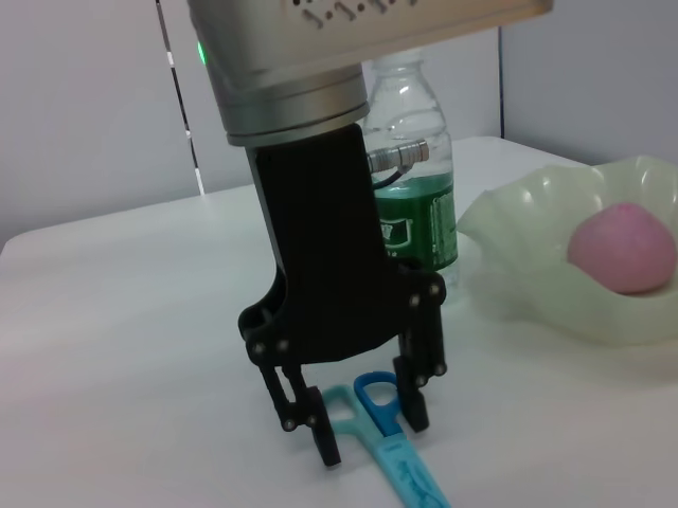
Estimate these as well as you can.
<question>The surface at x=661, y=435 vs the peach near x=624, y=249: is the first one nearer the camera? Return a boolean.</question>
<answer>true</answer>
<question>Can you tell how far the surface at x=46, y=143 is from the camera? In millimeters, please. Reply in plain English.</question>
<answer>I'd estimate 707 millimeters.</answer>
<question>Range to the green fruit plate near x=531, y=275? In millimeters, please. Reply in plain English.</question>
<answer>I'd say 353 millimeters.</answer>
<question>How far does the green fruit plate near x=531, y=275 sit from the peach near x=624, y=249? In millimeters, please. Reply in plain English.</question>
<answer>They're about 84 millimeters apart.</answer>
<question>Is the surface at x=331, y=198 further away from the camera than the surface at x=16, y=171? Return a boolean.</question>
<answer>false</answer>
